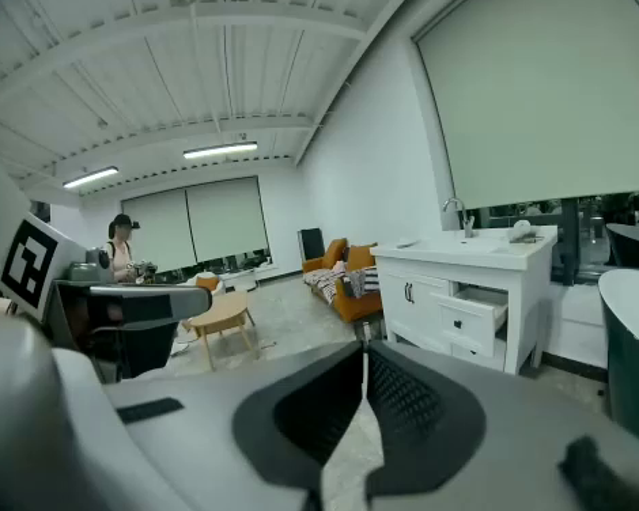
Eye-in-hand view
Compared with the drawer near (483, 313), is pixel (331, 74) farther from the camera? Yes.
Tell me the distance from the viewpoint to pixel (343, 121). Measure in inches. 95.7 in.
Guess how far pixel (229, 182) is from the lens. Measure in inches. 189.6 in.
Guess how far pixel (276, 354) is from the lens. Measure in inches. 72.5 in.
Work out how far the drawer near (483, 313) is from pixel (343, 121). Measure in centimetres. 276.2 cm.
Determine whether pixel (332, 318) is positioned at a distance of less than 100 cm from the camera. No.
